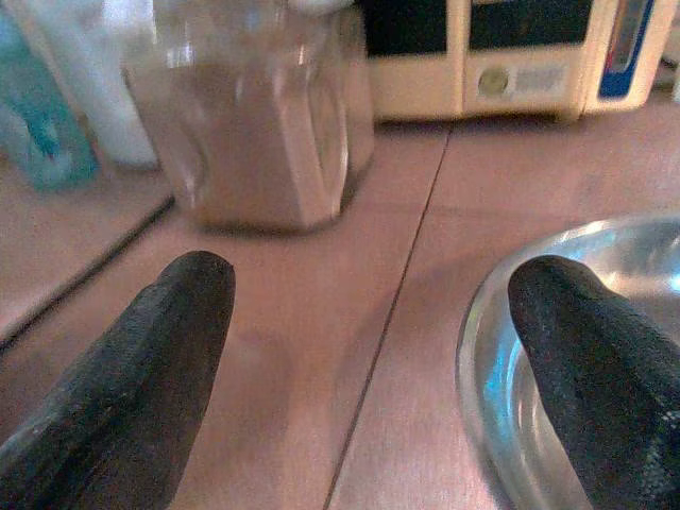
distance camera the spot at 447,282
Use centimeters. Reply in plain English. The spot at 447,282 sits 21.5 cm from the camera.
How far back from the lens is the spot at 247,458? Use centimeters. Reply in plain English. In this image, the depth of the spot at 247,458 is roughly 15.9 cm.
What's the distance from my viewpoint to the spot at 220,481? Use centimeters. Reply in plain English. Looking through the camera, the spot at 220,481 is about 15.4 cm away.
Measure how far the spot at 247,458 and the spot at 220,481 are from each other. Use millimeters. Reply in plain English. The Euclidean distance from the spot at 247,458 to the spot at 220,481 measures 12 mm.
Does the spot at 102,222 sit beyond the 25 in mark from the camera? No.
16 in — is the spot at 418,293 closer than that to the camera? Yes.
